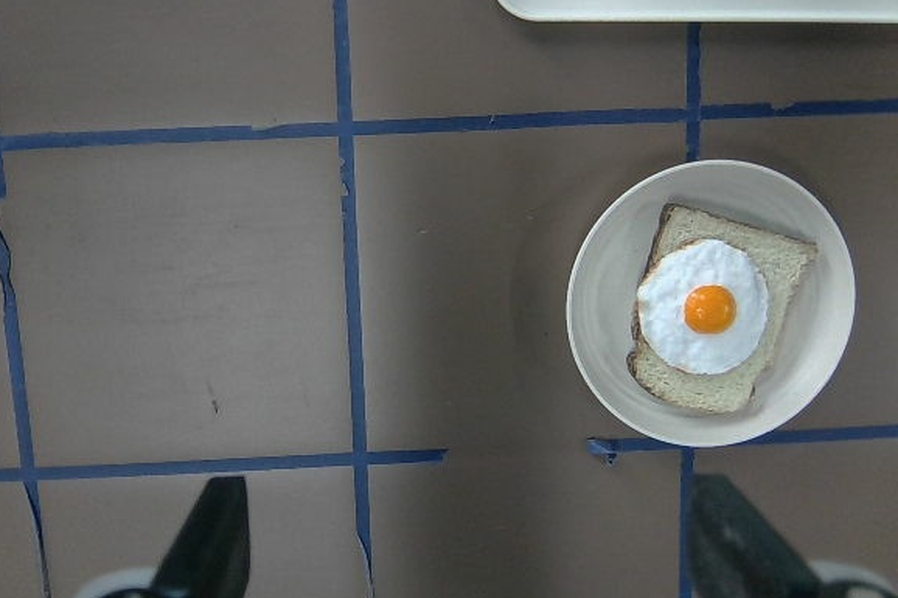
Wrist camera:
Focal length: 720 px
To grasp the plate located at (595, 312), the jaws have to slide right.
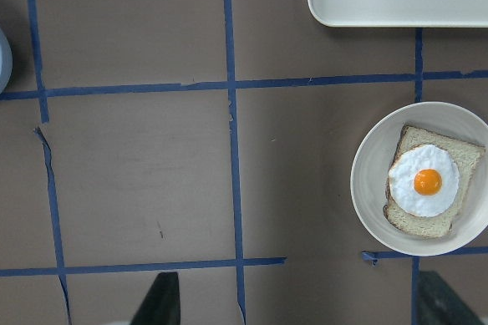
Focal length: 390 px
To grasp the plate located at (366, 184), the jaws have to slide right.
